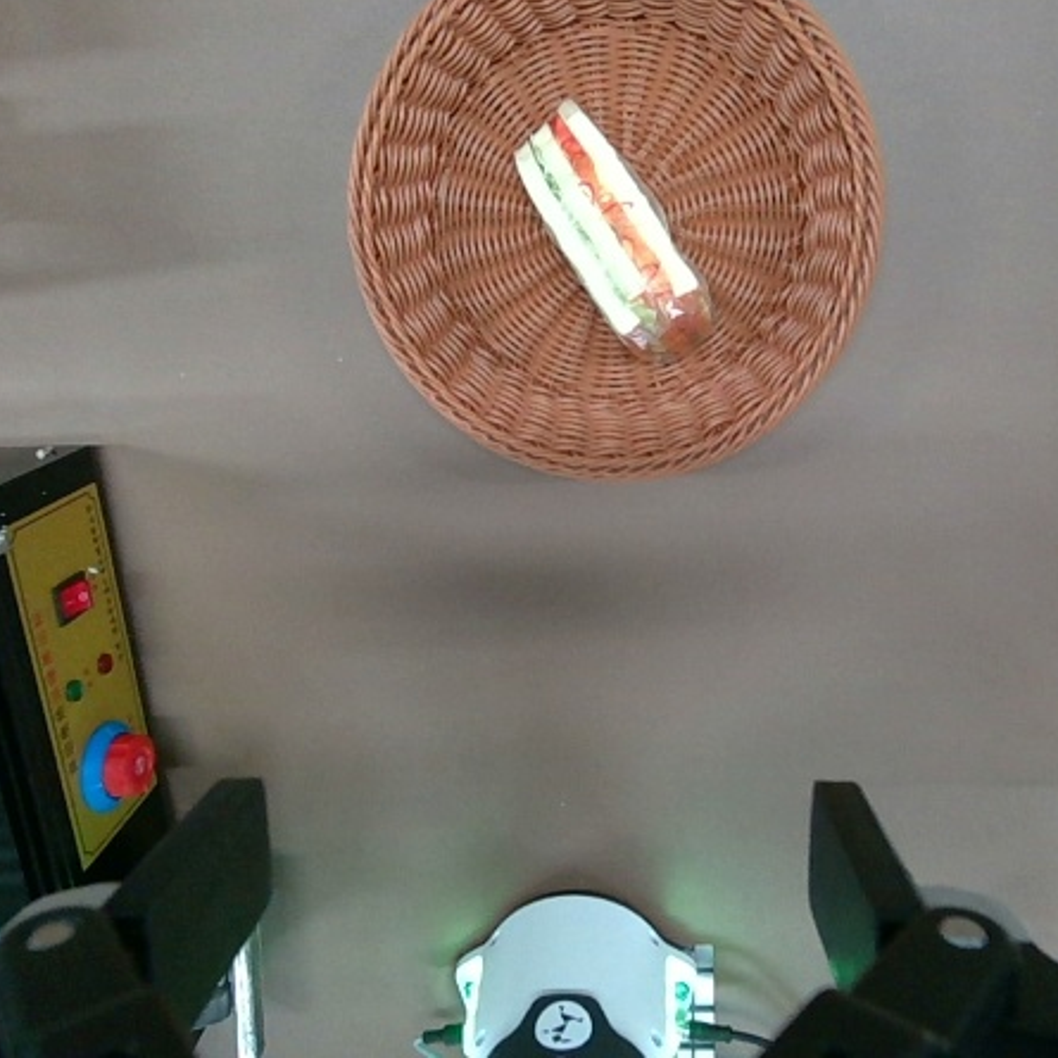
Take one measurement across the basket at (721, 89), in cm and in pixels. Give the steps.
Real size ~ 28.8 cm
Edge pixels: (350, 199), (880, 199)
Apparent size = 880 - 350 = 530 px
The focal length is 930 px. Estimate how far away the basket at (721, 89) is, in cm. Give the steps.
Distance from the camera = focal length * real size / apparent size = 930 * 28.8 / 530 = 50.5 cm
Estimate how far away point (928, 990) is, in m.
0.093
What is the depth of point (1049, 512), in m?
0.604
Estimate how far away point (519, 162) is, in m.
0.500
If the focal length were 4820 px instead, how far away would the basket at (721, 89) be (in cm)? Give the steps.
Distance from the camera = focal length * real size / apparent size = 4820 * 28.8 / 530 = 261.9 cm
